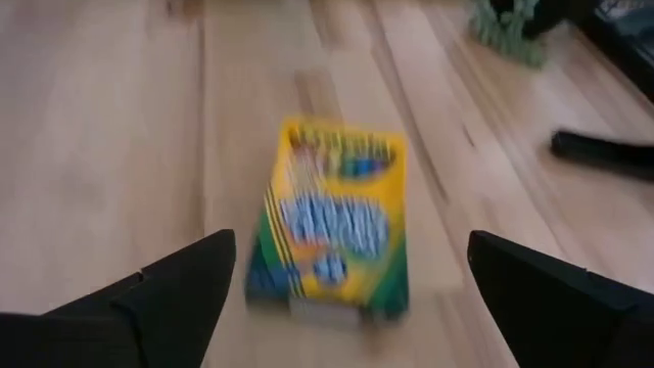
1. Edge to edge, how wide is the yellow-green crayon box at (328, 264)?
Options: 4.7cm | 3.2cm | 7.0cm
7.0cm
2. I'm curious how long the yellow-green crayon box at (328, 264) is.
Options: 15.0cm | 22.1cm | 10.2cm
10.2cm
